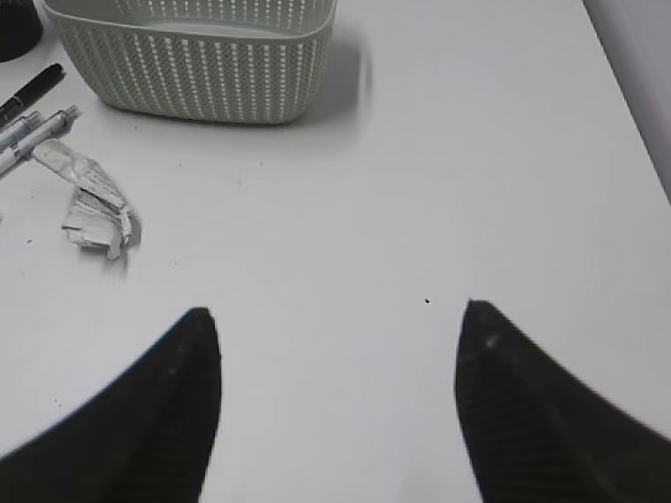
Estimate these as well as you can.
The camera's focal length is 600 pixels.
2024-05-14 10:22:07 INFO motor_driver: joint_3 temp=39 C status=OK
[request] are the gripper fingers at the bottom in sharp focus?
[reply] no, they're blurry
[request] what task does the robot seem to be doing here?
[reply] probably tidying items into the basket
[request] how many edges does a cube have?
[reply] 12 edges
[request] Please report the distance between the lens and the point at column 590, row 176.
[reply] Approx. 47 cm.
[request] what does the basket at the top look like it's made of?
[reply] It looks like it's made of molded plastic with a woven-style texture.
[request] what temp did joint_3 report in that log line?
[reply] 39 C
